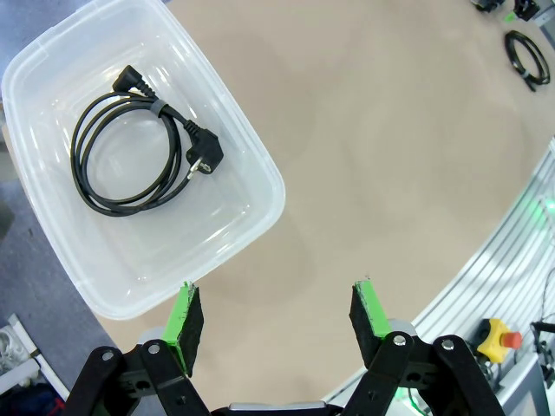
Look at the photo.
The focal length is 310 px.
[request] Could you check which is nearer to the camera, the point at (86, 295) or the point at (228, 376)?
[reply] the point at (86, 295)
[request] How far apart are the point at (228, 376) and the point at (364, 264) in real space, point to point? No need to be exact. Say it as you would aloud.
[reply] twenty-three centimetres
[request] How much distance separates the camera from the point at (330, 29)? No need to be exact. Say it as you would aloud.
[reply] forty-two centimetres
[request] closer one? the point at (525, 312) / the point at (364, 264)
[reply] the point at (364, 264)
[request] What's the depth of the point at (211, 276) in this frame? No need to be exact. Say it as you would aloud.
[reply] thirty-six centimetres
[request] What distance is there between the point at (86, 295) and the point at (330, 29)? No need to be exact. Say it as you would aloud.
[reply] forty-seven centimetres
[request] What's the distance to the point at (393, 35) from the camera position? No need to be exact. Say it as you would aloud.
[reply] forty-four centimetres
